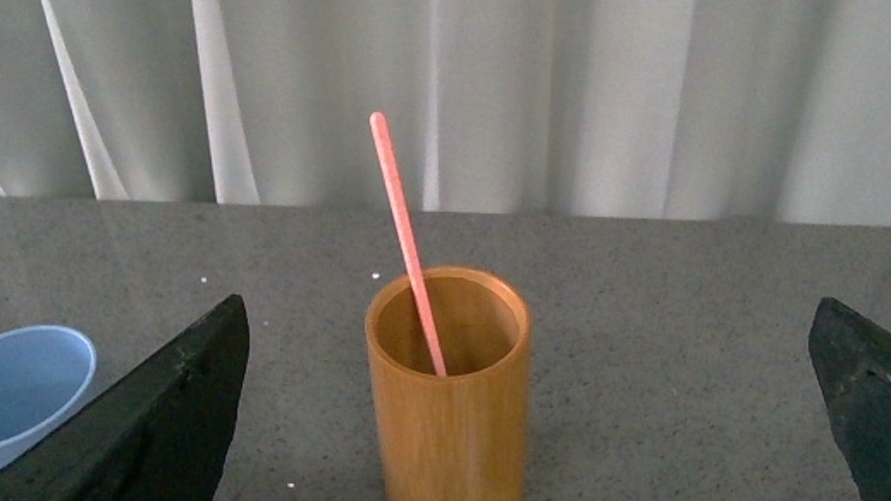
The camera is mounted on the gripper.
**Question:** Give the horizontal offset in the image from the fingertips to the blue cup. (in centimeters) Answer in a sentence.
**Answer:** Measured left/right from the fingertips, the blue cup sits 25.3cm left.

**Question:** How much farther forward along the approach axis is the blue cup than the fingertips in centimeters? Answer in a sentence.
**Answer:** Along the gripper's pointing direction, the blue cup lies ahead of the fingertips by 18.4cm.

